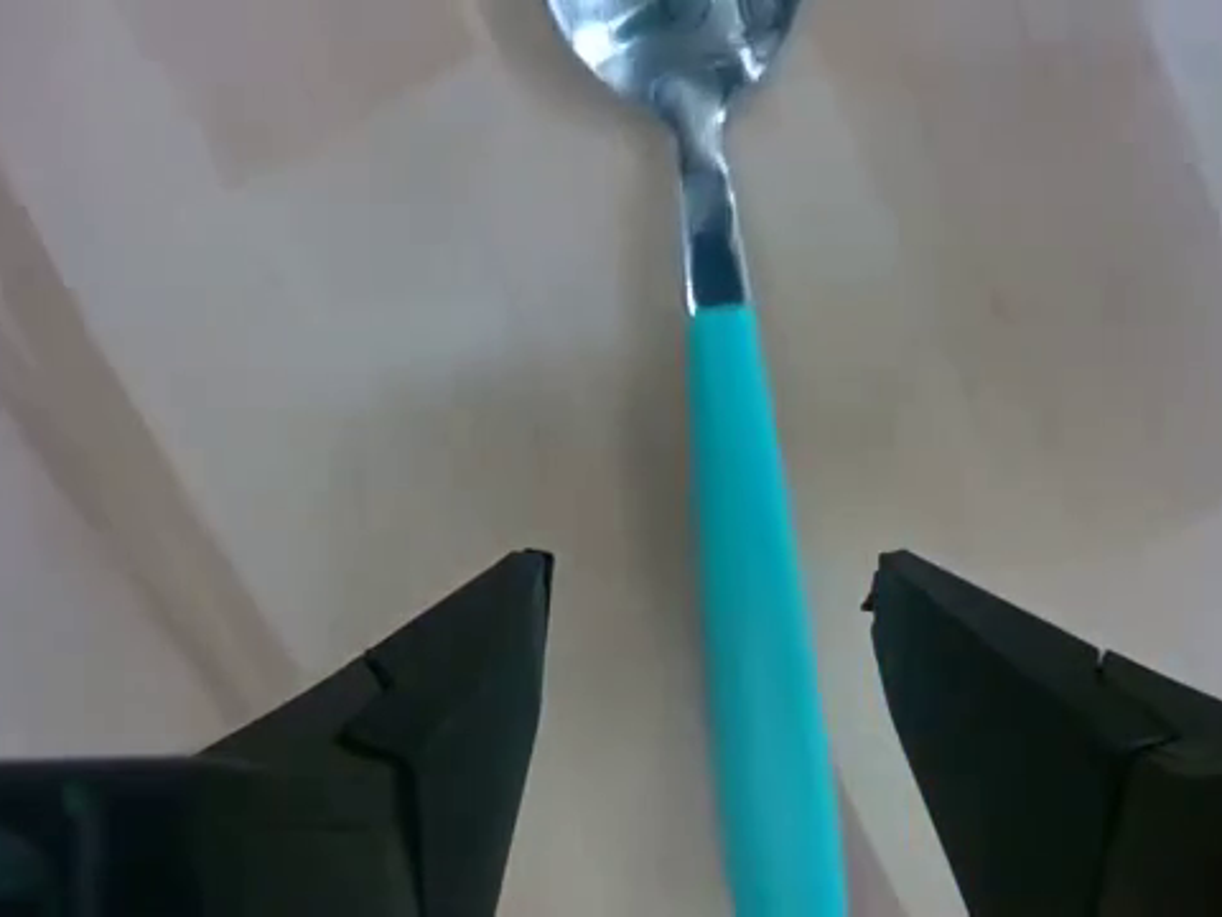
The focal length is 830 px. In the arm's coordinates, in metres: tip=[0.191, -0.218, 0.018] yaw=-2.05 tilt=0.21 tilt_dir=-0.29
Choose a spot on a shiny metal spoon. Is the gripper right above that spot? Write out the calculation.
Shiny metal spoon: pixel (681, 52)
Where the gripper would land: (721, 548)
Offset right in the picture ≈ -0.007 m
Offset up in the picture ≈ 0.075 m
Picture right, in the arm's axes = (cos(yaw), sin(yaw)) = (cos(-2.05), sin(-2.05)) = (-0.461, -0.887)
Picture up, in the arm's axes = (-sin(yaw), cos(yaw)) = (0.887, -0.461)
Move = offset right × picture right + offset up × picture up = -0.007 × (-0.461, -0.887) + 0.075 × (0.887, -0.461) = (0.070, -0.028) m
New position = tip + move = (0.191, -0.218) + (0.070, -0.028) = (0.261, -0.246) m
Distance to move = √(0.070² + (-0.028)²) = 0.075 m
Lined up (within 0.02 m)? 0.075 ≥ 0.02, so no
